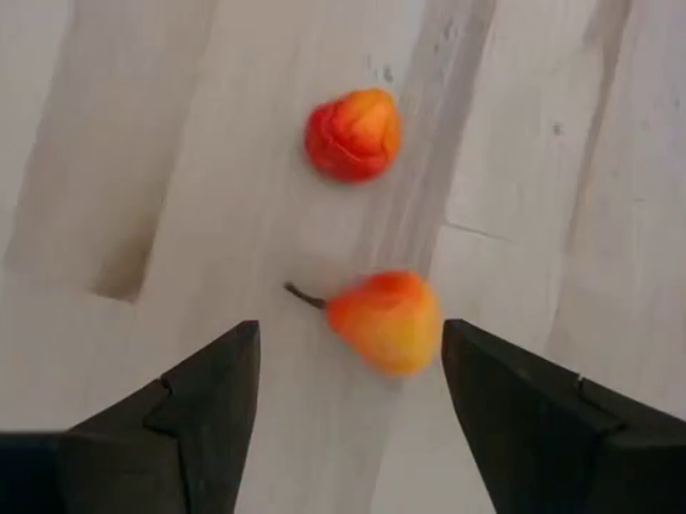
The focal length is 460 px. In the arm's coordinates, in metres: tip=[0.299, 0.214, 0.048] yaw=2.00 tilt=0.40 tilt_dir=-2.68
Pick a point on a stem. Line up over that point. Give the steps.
Stem: pixel (317, 301)
Going straight down, the gripper lands at: (340, 325)
Gap right in the image ≈ -0.007 m
Gap up in the image ≈ 0.006 m
Image right, in the arm's axes = (cos(yaw), sin(yaw)) = (cos(2.00), sin(2.00)) = (-0.416, 0.909)
Image up, in the arm's axes = (-sin(yaw), cos(yaw)) = (-0.909, -0.416)
Move = gap right × image right + gap up × image up = -0.007 × (-0.416, 0.909) + 0.006 × (-0.909, -0.416) = (-0.003, -0.009) m
Goal = tip + move = (0.299, 0.214) + (-0.003, -0.009) = (0.296, 0.205) m
Length of the move = √((-0.003)² + (-0.009)²) = 0.009 m
Lined up before the move (within 0.02 m)? 0.009 < 0.02, so yes
